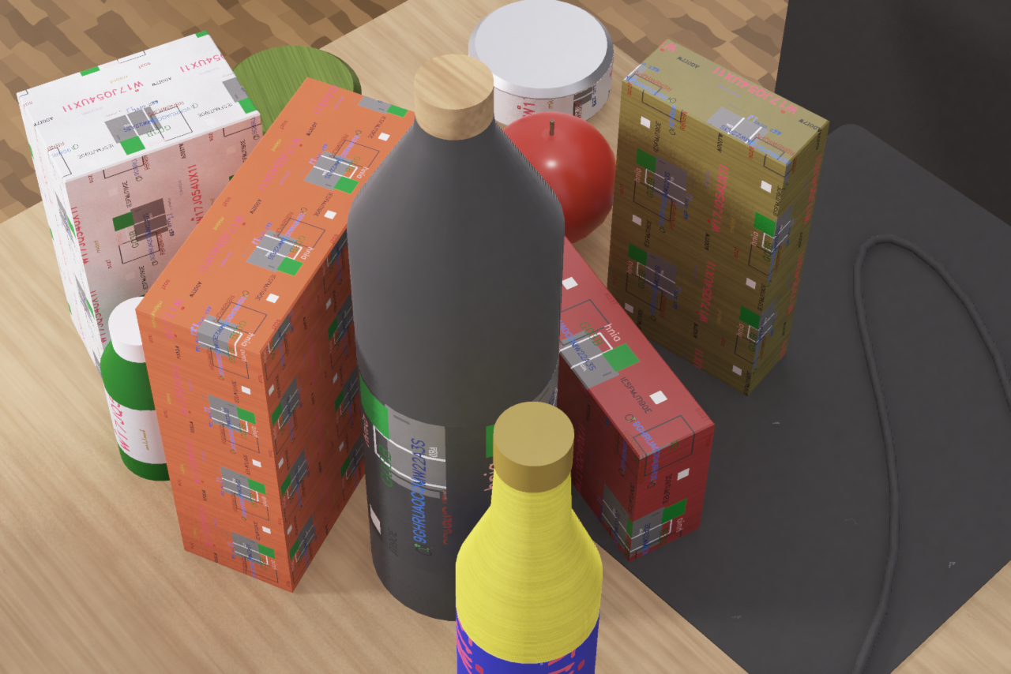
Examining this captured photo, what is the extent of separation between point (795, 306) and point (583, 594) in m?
0.34

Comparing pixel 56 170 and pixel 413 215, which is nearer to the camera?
pixel 413 215

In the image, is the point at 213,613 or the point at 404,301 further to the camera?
the point at 213,613

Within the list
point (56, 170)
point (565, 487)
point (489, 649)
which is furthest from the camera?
point (56, 170)

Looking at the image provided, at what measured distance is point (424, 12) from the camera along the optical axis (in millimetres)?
1239

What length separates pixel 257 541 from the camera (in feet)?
3.11

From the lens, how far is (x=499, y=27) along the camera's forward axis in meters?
1.18

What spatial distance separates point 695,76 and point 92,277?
304mm

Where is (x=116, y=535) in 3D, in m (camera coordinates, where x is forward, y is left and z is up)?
(0.991, 0.192, -0.098)

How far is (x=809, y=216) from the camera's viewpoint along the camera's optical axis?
3.223 ft

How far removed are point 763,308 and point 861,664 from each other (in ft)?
0.59

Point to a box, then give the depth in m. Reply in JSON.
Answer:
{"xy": [268, 342], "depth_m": 0.833}

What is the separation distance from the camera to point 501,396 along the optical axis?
2.734 feet

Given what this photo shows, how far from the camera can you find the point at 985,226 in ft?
3.70

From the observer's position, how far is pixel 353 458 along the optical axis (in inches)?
38.98

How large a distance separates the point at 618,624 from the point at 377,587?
11.8 cm

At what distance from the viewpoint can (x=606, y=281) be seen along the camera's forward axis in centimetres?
110.0

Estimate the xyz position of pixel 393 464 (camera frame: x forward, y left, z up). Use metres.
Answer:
(0.880, 0.049, -0.056)
